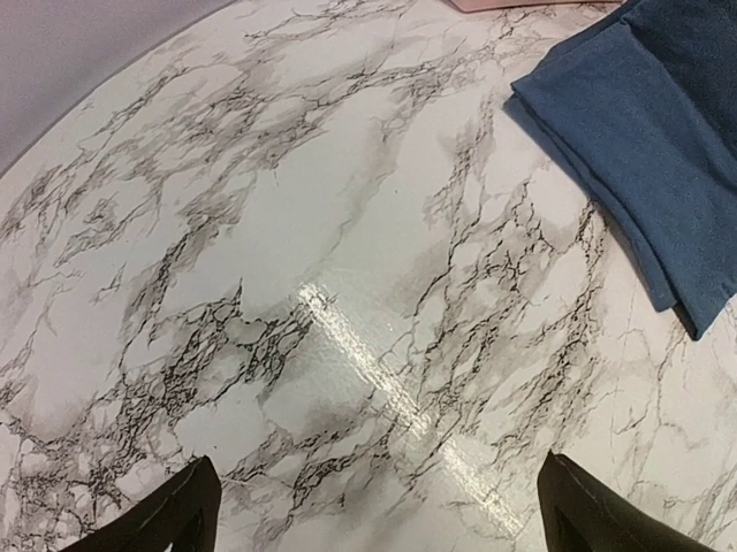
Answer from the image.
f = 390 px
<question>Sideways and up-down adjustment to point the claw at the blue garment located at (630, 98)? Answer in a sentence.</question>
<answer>Jog 19.1 cm to the right and 12.0 cm up.</answer>
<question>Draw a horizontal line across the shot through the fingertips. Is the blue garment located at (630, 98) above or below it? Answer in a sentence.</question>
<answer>The blue garment located at (630, 98) appears above the fingertips in the shot.</answer>
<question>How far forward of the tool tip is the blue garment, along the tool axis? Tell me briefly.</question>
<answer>Around 20.3 cm to go.</answer>
